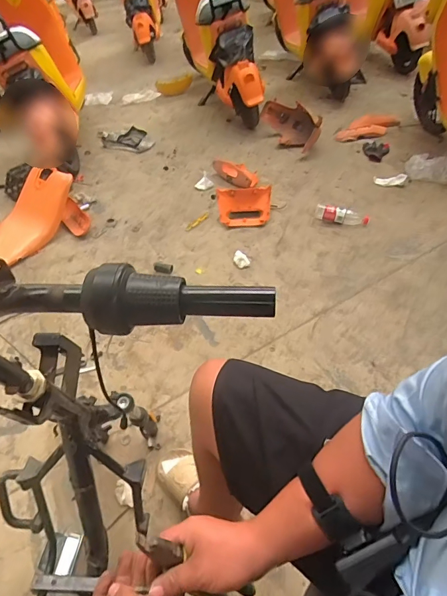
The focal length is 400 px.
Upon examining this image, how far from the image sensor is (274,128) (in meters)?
2.42

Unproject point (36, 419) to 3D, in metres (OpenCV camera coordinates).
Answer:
(-0.263, 0.170, 0.553)

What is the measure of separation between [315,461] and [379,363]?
86.8cm

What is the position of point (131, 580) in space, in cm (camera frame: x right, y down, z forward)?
(-10.3, 31.4, 45.1)

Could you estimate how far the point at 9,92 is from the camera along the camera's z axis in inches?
77.40

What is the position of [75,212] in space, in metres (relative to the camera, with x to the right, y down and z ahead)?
(-0.703, -0.411, 1.839)

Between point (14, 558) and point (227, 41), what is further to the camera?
point (227, 41)

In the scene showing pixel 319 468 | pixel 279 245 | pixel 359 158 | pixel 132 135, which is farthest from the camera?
pixel 132 135

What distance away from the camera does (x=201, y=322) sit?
4.459 ft

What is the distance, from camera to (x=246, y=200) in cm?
179.3

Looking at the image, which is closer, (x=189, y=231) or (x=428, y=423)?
(x=428, y=423)

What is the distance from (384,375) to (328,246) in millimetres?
635

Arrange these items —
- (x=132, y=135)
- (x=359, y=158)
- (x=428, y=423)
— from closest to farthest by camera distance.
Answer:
(x=428, y=423)
(x=359, y=158)
(x=132, y=135)

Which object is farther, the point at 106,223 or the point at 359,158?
the point at 359,158

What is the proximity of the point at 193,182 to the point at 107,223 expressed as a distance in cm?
52.7

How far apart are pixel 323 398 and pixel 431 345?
0.87m

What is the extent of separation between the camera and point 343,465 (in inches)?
17.71

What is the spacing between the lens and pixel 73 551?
92.9 centimetres

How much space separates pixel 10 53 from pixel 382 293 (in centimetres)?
196.7

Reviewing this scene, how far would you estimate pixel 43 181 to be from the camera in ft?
5.64

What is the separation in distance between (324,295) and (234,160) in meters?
1.15

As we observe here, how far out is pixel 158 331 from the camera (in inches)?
53.55

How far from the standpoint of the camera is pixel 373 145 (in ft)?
7.51
